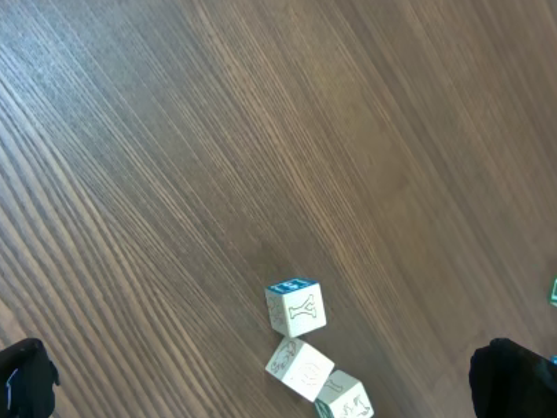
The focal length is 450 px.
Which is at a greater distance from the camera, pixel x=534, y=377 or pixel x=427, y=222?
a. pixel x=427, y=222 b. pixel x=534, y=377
a.
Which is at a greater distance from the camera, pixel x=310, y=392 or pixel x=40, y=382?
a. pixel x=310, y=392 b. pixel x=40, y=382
a.
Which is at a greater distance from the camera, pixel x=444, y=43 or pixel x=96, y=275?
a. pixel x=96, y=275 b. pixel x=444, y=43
b.
